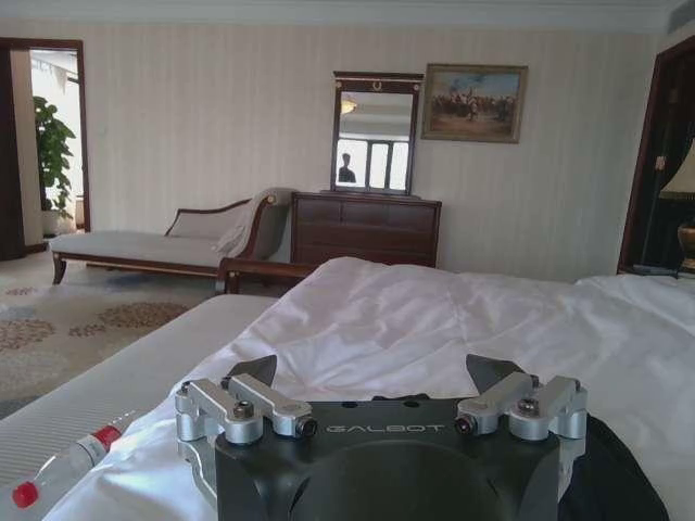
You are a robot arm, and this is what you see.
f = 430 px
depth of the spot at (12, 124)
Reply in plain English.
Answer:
In this image, the depth of the spot at (12, 124) is roughly 160.8 inches.
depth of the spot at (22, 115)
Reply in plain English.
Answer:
In this image, the depth of the spot at (22, 115) is roughly 166.4 inches.
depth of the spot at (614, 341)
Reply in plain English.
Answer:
In this image, the depth of the spot at (614, 341) is roughly 39.4 inches.
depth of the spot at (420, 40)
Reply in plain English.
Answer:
In this image, the depth of the spot at (420, 40) is roughly 137.3 inches.
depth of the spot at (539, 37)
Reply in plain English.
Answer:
In this image, the depth of the spot at (539, 37) is roughly 133.0 inches.
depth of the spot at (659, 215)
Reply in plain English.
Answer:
In this image, the depth of the spot at (659, 215) is roughly 130.5 inches.
